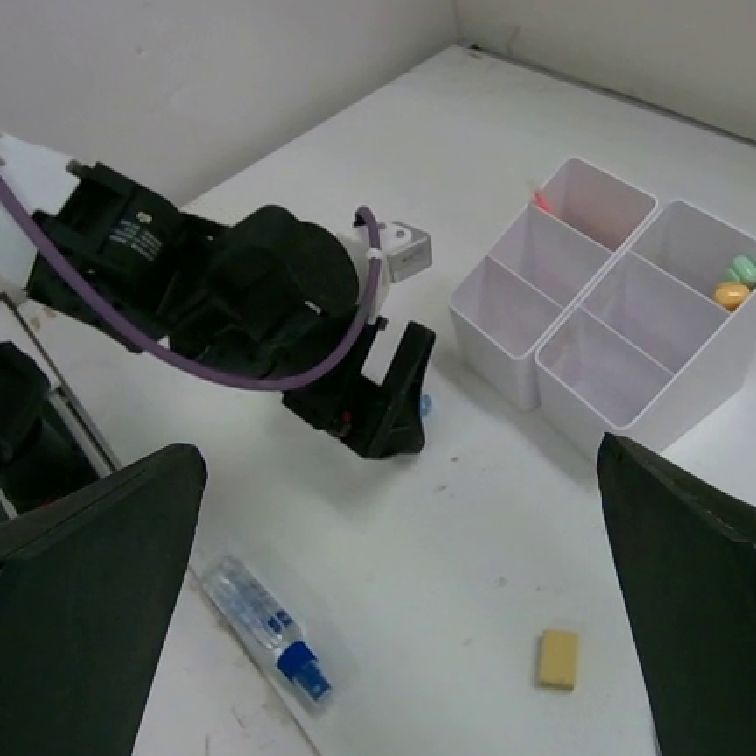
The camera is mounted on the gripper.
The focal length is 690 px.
In real life, the one that is shorter in length out of the bottle located at x=258, y=618 and the white organizer located at x=588, y=317 is the bottle.
Horizontal move in the image needed to bring the bottle located at x=258, y=618 to the white organizer located at x=588, y=317: right.
The bottle located at x=258, y=618 is the target; the vertical direction the white organizer located at x=588, y=317 needs to travel in the image is down.
